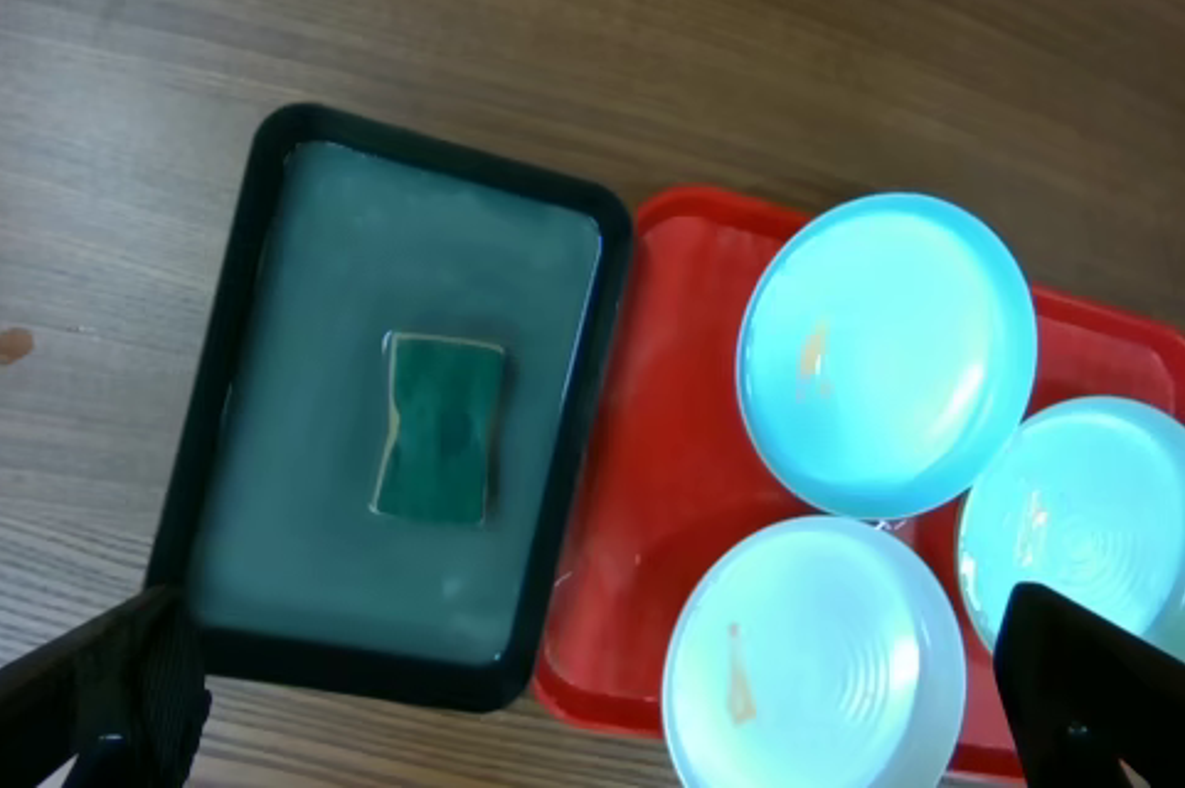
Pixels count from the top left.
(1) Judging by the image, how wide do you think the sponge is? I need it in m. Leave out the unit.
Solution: 0.049
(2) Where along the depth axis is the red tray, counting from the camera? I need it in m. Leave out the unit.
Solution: 0.449
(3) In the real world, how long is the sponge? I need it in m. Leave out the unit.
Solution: 0.089
